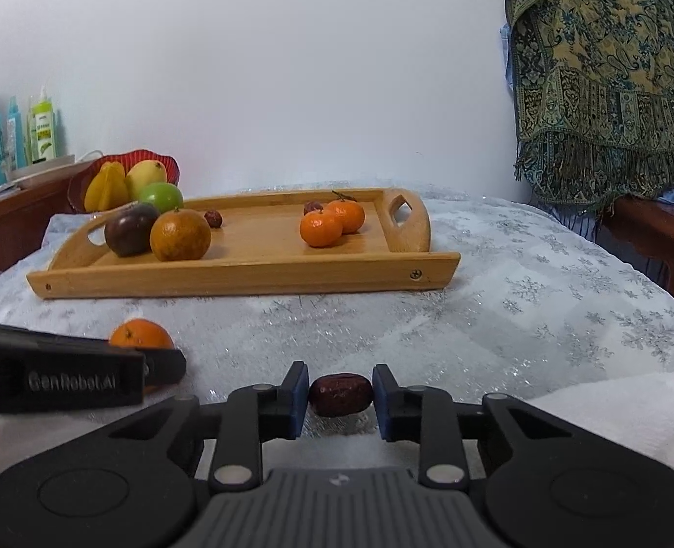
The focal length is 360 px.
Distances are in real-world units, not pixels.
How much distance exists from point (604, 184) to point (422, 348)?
0.666 metres

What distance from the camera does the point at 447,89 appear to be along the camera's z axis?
2.249 feet

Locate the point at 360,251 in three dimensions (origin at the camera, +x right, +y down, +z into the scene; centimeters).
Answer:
(2.0, -1.9, 31.0)

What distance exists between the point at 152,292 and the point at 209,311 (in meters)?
0.058

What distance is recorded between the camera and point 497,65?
0.652m

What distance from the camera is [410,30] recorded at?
2.089 feet

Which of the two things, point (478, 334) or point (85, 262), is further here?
point (85, 262)

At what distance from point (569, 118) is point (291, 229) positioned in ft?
1.879

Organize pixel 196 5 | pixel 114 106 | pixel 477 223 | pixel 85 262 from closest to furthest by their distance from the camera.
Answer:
1. pixel 85 262
2. pixel 477 223
3. pixel 196 5
4. pixel 114 106

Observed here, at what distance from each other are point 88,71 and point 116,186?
1.676ft

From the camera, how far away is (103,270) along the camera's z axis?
0.822ft

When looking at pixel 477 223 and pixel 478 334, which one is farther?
pixel 477 223

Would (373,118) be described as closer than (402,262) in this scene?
No

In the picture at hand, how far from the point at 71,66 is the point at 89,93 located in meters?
0.115

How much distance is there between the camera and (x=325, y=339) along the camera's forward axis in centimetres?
21.5

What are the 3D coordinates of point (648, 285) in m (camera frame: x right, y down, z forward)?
(0.326, 0.010, 0.277)

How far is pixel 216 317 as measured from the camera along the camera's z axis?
23.9 cm

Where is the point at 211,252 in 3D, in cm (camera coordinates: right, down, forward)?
(-11.8, -2.0, 32.8)

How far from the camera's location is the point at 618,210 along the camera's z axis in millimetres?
531

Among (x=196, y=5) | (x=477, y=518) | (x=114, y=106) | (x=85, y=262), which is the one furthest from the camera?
(x=114, y=106)

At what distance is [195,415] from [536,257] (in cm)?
33.4

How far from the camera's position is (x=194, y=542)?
3.8cm

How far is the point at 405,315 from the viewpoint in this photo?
233mm
